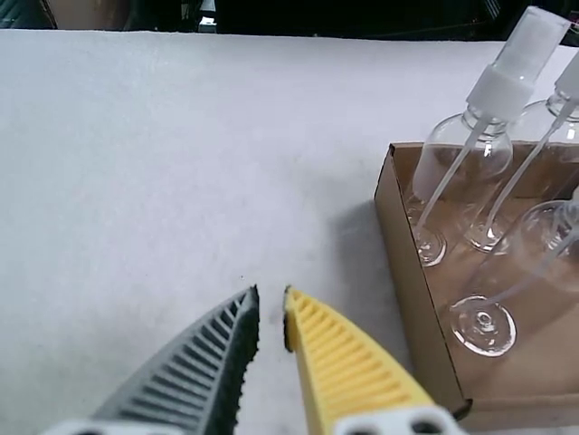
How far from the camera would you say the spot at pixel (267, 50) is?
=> That's 40.7cm.
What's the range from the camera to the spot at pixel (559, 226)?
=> I'd say 17.7cm.
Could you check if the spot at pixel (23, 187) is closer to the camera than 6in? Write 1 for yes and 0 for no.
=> 0
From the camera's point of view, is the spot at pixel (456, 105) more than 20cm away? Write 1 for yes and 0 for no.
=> 1
